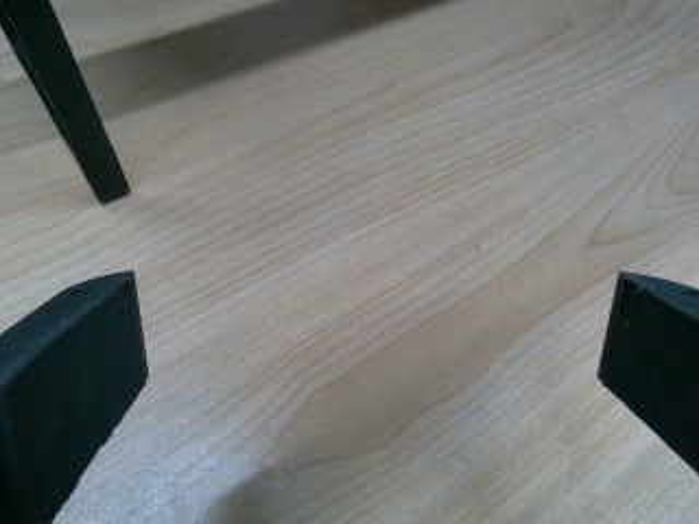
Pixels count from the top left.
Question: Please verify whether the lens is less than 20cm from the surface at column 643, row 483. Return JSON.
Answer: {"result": true}

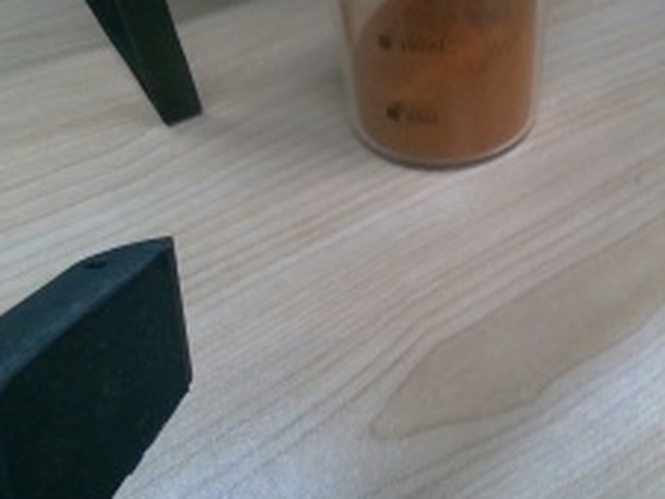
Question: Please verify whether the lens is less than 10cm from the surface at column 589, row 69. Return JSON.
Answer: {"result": false}

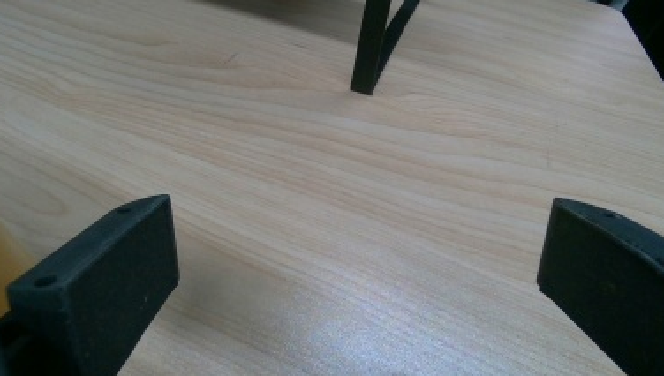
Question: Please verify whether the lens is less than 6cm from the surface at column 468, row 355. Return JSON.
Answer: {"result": false}

